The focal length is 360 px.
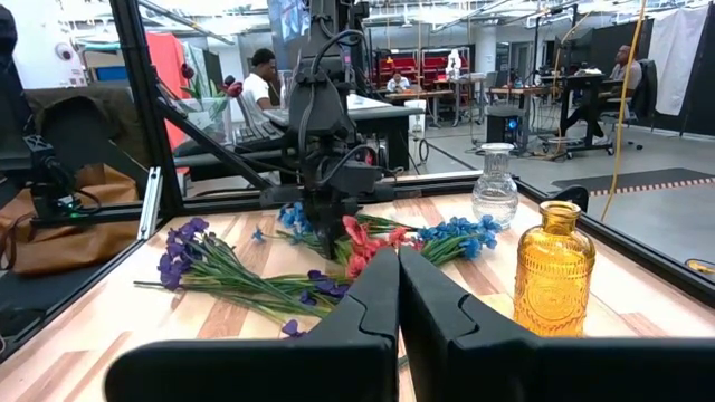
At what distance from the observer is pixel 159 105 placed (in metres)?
0.737

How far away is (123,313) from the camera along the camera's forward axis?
452mm

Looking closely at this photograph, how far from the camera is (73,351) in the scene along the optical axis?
0.388 metres

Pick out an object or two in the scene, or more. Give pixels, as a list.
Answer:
- clear vase [494,184]

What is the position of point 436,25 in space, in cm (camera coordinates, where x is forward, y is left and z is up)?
(454.6, -92.7, 225.9)

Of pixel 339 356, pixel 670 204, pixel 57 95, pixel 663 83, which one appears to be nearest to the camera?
pixel 339 356

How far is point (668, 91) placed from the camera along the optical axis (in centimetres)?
397.6

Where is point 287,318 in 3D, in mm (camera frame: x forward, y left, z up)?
(419, 88, -135)

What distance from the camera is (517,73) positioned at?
4.588m

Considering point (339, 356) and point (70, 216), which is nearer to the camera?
point (339, 356)

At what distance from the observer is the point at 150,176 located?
750 millimetres

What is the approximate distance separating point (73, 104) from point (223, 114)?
26.59 inches

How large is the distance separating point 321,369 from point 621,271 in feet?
1.697

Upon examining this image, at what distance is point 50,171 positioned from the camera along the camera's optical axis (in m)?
0.739

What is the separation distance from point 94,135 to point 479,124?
4325mm

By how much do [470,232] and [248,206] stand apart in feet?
1.715

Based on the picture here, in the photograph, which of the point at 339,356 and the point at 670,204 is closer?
the point at 339,356

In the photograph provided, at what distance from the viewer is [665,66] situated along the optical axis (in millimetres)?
3961
